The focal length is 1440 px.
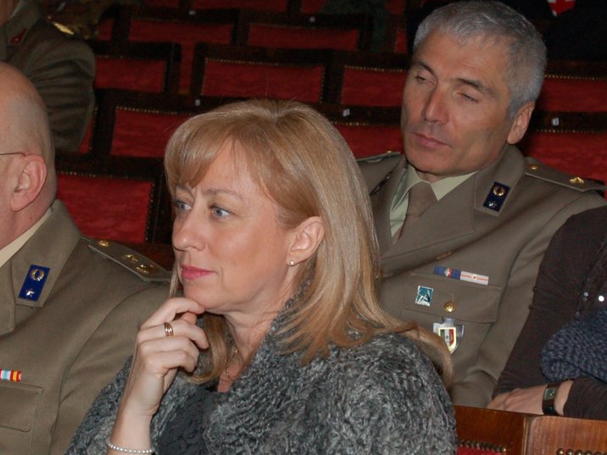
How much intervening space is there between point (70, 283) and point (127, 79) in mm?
2953

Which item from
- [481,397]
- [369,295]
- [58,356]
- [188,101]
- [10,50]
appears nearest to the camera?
[369,295]

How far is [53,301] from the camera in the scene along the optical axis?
2276 mm

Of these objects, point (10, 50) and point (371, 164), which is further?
point (10, 50)

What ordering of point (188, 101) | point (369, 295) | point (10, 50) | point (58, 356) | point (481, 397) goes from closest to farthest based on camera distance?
point (369, 295), point (58, 356), point (481, 397), point (188, 101), point (10, 50)

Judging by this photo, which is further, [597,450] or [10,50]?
[10,50]

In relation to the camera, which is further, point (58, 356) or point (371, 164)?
point (371, 164)

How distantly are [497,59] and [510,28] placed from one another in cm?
7

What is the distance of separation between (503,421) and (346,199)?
0.38 metres

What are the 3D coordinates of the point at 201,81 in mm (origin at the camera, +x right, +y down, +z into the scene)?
(-340, -485, 4803)

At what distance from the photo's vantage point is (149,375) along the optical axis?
1.75 m

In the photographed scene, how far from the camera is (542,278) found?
2537 millimetres

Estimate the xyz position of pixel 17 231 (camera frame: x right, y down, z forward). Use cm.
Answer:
(-47, 1, 236)

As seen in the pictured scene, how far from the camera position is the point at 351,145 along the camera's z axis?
3.88 meters

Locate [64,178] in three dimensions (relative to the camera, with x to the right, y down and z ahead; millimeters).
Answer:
(-573, -118, 3454)

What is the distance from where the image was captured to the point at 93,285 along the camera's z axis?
7.53 feet

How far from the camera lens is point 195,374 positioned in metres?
1.93

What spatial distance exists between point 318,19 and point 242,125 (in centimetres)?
396

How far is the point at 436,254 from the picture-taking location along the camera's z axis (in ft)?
9.08

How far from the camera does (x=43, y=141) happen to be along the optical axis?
240cm

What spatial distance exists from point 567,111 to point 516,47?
1.16 m

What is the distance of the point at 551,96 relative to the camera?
4.45 metres

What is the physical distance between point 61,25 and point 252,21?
3.32ft
